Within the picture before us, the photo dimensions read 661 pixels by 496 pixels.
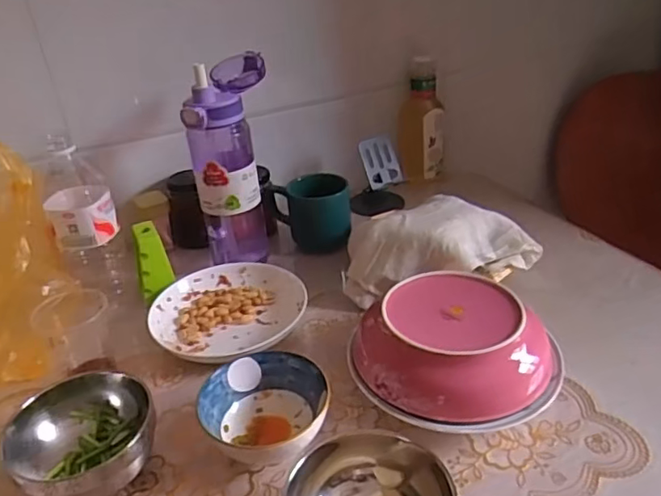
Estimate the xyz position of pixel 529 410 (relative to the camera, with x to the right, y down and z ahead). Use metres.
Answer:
(0.175, 0.143, 0.499)

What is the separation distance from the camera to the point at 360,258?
0.67 meters

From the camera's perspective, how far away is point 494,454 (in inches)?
19.09

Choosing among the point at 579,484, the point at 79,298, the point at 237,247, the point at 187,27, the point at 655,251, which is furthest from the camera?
the point at 655,251

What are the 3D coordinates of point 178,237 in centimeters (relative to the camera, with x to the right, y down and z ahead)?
(-21.7, -1.4, 81.5)

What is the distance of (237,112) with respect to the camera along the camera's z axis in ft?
2.22

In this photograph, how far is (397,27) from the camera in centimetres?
187.9

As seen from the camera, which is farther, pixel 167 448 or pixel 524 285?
pixel 524 285

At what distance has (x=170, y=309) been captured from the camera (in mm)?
665

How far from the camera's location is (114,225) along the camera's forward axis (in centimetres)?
63.6

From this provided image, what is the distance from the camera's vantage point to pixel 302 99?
938mm

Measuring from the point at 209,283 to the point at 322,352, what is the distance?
18.7cm

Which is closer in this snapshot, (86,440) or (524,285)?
(86,440)

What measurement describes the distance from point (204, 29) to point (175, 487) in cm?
68.1

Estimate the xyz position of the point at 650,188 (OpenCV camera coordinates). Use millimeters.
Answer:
(576, -107, 1025)

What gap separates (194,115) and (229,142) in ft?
0.19

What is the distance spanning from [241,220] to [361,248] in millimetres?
174

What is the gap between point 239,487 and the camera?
0.47 meters

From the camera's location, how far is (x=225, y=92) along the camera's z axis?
0.67 meters

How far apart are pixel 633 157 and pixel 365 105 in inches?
21.05

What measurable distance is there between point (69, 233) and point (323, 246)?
1.046 feet

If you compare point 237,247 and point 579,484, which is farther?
point 237,247

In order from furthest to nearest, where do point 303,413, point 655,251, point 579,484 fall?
point 655,251, point 303,413, point 579,484
